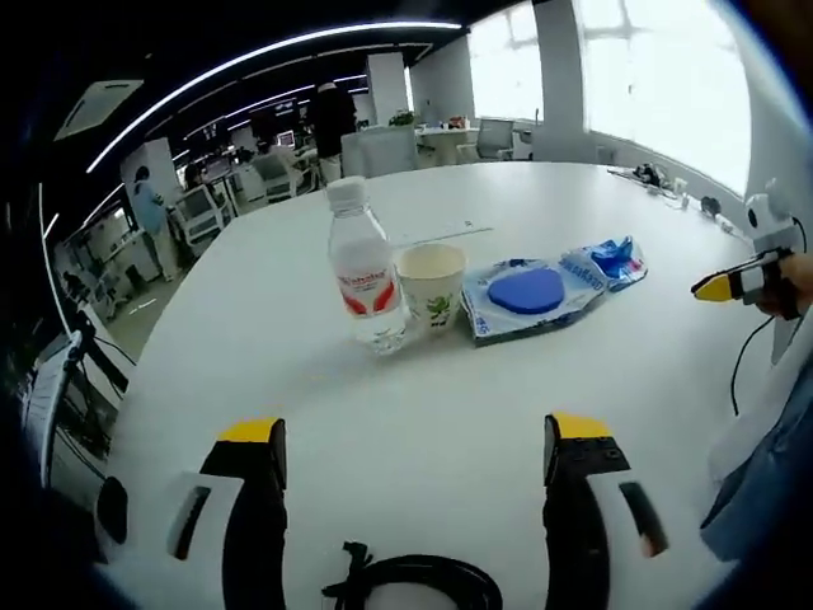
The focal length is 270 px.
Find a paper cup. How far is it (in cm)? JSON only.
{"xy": [430, 286], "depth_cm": 24.4}
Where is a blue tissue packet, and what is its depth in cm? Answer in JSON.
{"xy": [616, 261], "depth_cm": 34.3}
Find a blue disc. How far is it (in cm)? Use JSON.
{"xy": [527, 295], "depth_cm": 30.9}
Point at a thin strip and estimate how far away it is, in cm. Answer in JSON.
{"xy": [438, 235], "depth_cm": 47.8}
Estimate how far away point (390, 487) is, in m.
0.172
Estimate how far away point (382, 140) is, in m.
1.383
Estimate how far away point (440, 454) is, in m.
0.191
